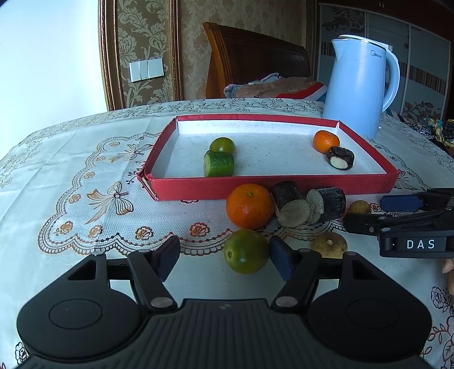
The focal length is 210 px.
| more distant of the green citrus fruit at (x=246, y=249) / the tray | the tray |
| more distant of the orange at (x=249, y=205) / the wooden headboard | the wooden headboard |
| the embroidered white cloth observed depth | 0.226m |
